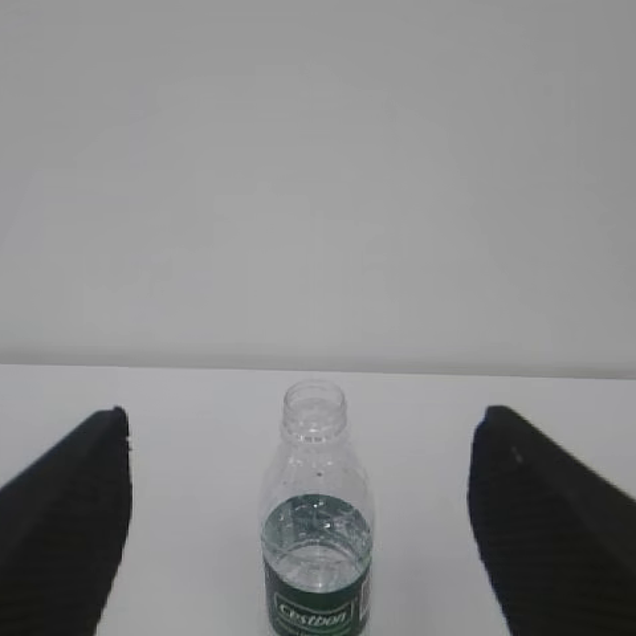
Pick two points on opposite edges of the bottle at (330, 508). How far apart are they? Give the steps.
Actual size ≈ 5.4 cm
Opposite edges: (261, 508), (372, 508)
Size in pixels = 372 − 261 = 111 px
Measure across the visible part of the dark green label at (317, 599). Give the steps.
Actual size ≈ 5.3 cm
Opposite edges: (266, 597), (368, 602)
Size in pixels = √((368 − 266)² + (602 − 597)²) = 102 px
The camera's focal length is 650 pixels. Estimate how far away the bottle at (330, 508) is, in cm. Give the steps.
Distance = focal length × actual size / size in pixels = 650 × 5.4 / 111 = 31.6 cm
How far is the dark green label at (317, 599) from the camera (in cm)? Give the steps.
Distance = focal length × actual size / size in pixels = 650 × 5.3 / 102 = 33.8 cm
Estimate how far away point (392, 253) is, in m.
0.539
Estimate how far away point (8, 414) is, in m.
0.542
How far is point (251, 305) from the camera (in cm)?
57.5
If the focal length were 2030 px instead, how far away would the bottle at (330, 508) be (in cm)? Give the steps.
Distance = focal length × actual size / size in pixels = 2030 × 5.4 / 111 = 98.8 cm
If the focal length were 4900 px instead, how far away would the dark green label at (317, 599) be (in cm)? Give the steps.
Distance = focal length × actual size / size in pixels = 4900 × 5.3 / 102 = 254.6 cm
